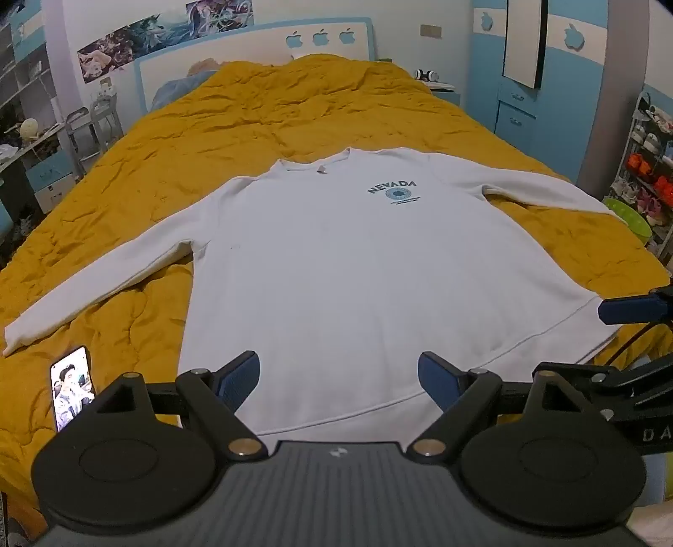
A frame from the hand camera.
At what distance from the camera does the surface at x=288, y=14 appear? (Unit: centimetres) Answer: 145 centimetres
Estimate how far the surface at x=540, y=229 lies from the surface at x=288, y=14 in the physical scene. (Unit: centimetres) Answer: 201 centimetres
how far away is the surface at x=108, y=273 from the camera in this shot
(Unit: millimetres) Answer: 433 millimetres
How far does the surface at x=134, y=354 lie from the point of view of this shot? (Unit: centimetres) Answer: 32 centimetres
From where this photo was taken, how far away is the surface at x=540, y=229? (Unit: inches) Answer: 17 inches
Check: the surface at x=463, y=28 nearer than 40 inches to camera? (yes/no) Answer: no
